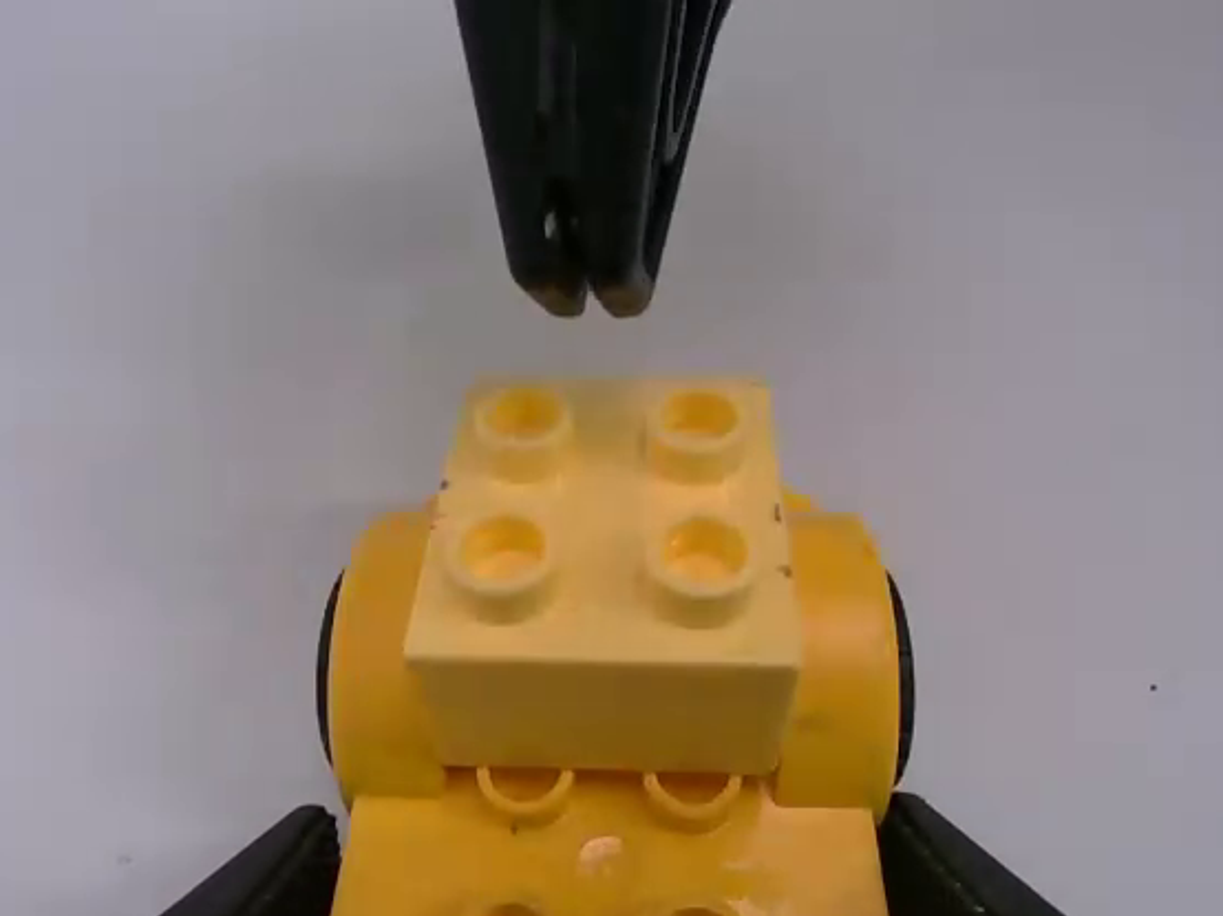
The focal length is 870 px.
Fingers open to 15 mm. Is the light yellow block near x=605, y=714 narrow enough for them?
nope
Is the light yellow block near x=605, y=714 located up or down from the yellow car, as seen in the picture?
up
